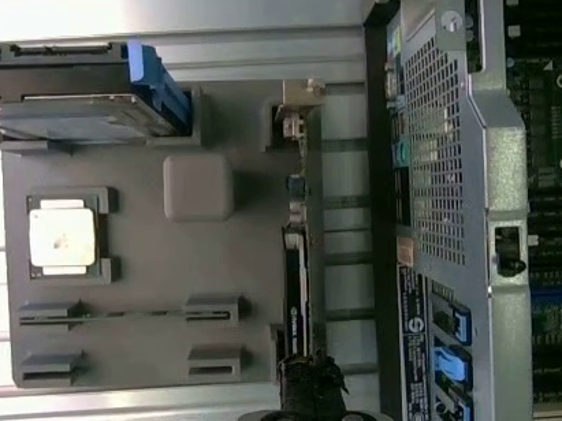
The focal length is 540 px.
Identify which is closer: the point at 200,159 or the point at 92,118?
the point at 200,159

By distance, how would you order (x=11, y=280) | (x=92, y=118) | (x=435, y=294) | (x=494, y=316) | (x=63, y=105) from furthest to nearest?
(x=11, y=280) → (x=435, y=294) → (x=92, y=118) → (x=63, y=105) → (x=494, y=316)

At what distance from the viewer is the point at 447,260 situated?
0.260m

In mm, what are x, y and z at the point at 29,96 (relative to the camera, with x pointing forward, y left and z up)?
(219, 102, 46)

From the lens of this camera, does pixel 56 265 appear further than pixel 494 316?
Yes

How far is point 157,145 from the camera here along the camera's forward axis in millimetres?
366

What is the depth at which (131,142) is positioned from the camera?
1.187ft

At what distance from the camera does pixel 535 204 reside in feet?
1.179

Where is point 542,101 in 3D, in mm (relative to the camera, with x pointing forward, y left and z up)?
(359, -176, 73)

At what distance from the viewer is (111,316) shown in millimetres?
353

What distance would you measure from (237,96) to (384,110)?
0.328 feet

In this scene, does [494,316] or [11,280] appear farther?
[11,280]

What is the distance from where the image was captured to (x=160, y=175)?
1.208ft

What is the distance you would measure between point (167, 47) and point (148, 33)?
16mm

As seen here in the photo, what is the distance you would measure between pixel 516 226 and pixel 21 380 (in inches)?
12.34

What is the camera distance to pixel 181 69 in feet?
1.229

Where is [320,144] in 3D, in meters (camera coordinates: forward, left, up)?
(0.371, -0.027, 0.046)

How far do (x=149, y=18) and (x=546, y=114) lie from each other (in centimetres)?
27.8

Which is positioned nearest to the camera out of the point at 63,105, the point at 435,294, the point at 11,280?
the point at 63,105

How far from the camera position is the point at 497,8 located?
0.734ft

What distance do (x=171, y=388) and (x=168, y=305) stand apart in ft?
0.199

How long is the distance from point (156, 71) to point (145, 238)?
0.559ft

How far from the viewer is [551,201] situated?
360 millimetres
